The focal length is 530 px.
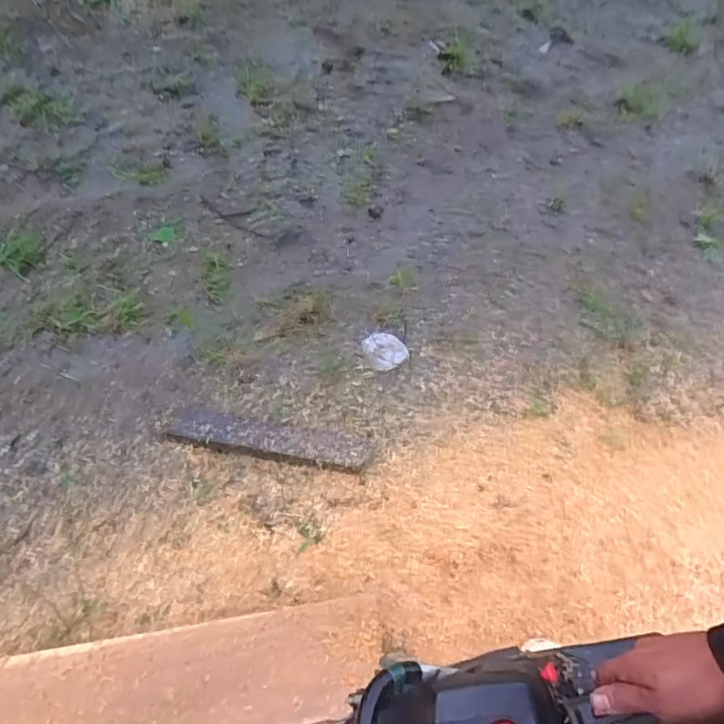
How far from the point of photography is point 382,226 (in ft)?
6.46

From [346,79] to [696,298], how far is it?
187.6cm

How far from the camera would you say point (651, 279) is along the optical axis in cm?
204.7

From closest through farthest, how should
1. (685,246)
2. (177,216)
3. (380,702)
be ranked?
(380,702) < (177,216) < (685,246)

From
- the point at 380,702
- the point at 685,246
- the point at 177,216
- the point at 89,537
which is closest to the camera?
the point at 380,702

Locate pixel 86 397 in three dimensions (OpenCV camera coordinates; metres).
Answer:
(-0.745, 0.095, 1.427)

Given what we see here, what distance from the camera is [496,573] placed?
1.27 meters

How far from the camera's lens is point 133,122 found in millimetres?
2097

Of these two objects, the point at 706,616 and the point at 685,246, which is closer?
the point at 706,616

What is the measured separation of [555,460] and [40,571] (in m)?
1.31

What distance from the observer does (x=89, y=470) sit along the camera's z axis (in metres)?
1.30

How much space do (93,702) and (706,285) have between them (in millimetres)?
2426

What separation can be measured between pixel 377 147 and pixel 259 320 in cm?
107.4

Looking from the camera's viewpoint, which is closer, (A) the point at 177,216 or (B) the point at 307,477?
(B) the point at 307,477

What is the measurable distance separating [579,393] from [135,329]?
1.36m

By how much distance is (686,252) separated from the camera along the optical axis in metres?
2.26

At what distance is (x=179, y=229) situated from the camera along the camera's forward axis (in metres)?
1.80

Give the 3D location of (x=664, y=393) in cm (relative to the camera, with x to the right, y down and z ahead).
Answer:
(100.3, 10.4, 174.8)

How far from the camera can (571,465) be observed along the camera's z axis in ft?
4.87

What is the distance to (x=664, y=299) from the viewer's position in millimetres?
1999

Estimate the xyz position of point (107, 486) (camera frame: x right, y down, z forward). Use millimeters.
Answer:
(-625, 306, 1294)

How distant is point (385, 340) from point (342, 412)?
0.29 m

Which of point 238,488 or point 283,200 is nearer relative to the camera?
point 238,488
